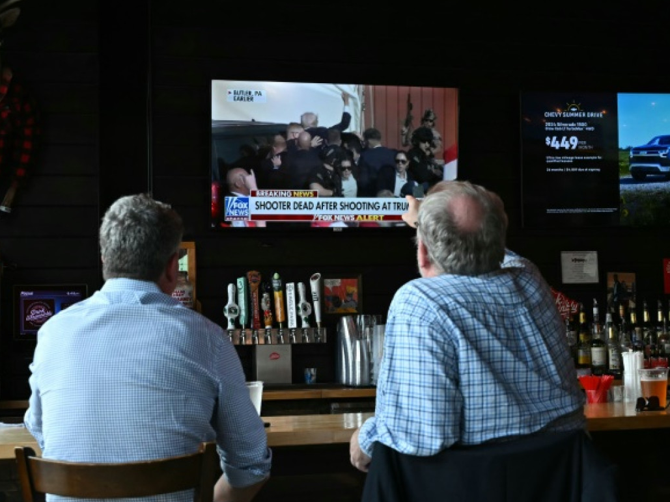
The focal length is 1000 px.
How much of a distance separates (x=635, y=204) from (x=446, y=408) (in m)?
4.02

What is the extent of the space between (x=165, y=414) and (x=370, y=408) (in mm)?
3083

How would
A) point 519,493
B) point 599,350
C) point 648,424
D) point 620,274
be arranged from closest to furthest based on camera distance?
point 519,493, point 648,424, point 599,350, point 620,274

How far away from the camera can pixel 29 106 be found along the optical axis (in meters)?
4.97

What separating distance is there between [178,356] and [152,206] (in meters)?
0.37

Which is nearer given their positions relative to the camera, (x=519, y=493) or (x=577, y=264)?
(x=519, y=493)

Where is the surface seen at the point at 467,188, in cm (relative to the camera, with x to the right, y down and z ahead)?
(29, -14, 223)

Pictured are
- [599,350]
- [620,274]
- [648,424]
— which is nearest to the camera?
[648,424]

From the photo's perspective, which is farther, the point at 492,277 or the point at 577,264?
the point at 577,264

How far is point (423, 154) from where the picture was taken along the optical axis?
5.42 meters

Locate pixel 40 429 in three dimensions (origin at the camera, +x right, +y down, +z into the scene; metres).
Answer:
(-0.67, 0.41, 2.27)

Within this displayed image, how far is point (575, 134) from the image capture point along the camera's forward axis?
18.5 feet

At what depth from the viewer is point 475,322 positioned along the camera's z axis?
80.6 inches

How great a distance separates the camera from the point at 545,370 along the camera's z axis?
209cm

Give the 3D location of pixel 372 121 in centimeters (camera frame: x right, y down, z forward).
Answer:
(20, -69, 535)

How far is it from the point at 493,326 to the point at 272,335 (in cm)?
314

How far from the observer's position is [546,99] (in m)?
5.64

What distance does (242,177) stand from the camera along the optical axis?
5.20m

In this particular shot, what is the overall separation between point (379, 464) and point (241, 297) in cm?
330

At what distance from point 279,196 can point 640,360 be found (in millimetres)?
2440

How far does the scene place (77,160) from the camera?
5.09m

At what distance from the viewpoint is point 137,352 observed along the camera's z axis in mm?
2051

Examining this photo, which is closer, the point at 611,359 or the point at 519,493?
the point at 519,493
